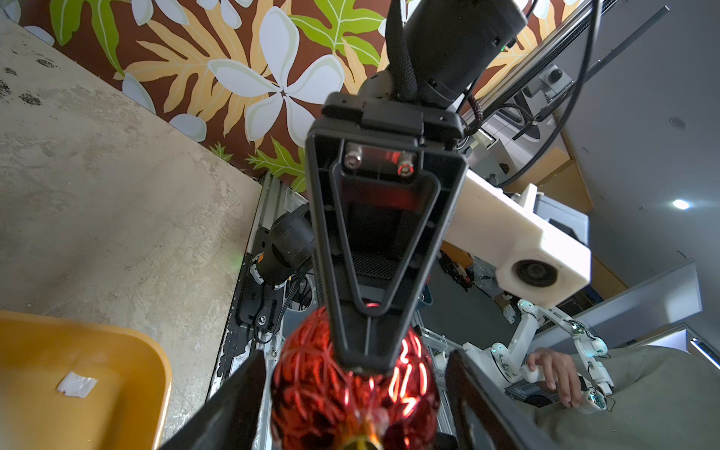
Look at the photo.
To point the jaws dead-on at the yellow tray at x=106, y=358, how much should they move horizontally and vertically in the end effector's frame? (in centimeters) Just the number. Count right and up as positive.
[-23.5, -12.3]
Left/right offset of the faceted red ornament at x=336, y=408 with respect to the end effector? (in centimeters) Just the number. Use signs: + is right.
-0.6
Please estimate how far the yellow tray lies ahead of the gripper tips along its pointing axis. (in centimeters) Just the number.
9.3
